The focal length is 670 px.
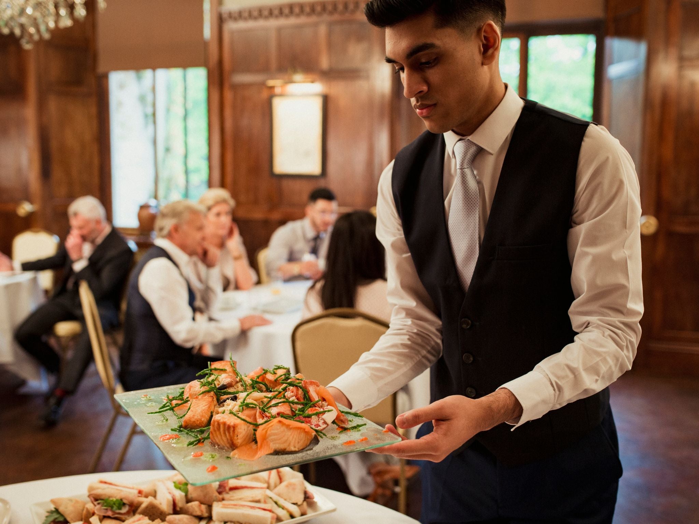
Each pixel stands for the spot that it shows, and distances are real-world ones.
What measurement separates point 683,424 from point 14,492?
3.89 meters

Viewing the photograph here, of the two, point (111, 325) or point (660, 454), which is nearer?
point (660, 454)

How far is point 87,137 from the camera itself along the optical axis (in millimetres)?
7566

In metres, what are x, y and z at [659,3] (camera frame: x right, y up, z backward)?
(2.30, 1.91, -4.93)

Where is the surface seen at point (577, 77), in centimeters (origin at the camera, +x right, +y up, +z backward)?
(200, 161, -582)

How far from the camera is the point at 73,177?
7.54 m

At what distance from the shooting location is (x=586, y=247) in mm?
1171

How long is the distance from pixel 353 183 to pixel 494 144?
17.3 feet

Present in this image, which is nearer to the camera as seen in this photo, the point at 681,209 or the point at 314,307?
the point at 314,307

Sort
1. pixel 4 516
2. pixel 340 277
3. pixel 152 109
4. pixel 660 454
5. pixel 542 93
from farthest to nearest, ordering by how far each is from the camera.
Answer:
pixel 152 109
pixel 542 93
pixel 660 454
pixel 340 277
pixel 4 516

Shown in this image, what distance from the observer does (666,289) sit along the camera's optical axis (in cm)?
517

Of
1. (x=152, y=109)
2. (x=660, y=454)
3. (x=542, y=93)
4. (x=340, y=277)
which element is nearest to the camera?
(x=340, y=277)

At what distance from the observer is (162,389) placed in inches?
47.0

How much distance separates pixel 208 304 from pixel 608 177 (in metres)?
2.78

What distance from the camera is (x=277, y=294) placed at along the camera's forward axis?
13.0 ft

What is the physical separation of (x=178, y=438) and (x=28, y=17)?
496cm

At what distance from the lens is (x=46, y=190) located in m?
7.43

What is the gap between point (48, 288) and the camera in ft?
20.0

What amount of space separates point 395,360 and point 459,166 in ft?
1.39

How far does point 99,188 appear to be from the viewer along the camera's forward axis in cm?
763

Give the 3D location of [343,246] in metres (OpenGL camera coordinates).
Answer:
(-0.02, 0.07, -2.90)

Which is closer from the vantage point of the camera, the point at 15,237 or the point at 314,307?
the point at 314,307

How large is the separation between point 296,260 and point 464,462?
378cm
